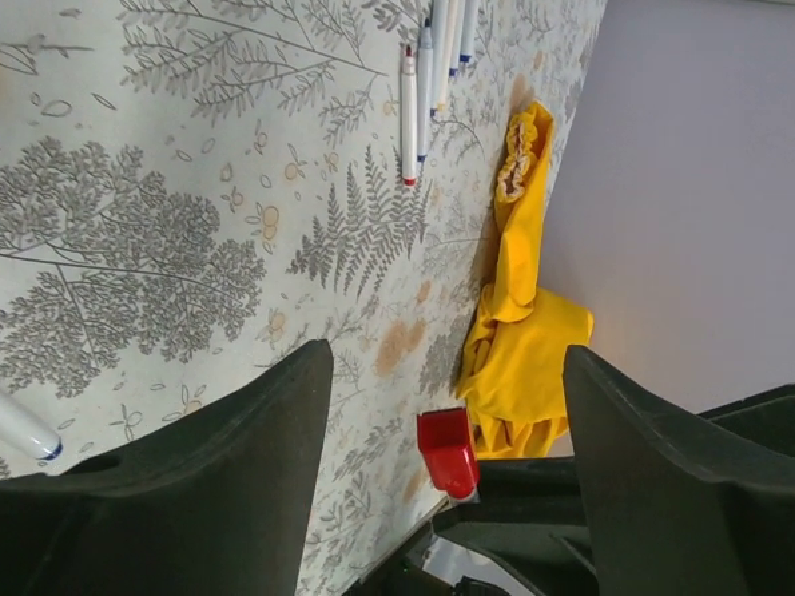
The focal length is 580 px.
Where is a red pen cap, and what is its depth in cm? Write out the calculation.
Pixel: (441, 425)
Endpoints: (425, 460), (473, 450)
Apparent size = √((473 - 425)² + (460 - 450)²) = 49 px
Physical size ≈ 1.3 cm
Distance = focal length × physical size / apparent size = 580 × 1.3 / 49 = 15.4 cm
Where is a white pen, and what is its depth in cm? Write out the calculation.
Pixel: (410, 62)
Endpoints: (409, 46), (409, 185)
Apparent size = 185 - 46 = 139 px
Physical size ≈ 8.5 cm
Distance = focal length × physical size / apparent size = 580 × 8.5 / 139 = 35.5 cm
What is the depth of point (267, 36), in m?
0.24
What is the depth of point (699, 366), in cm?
75.9
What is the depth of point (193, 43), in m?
0.21
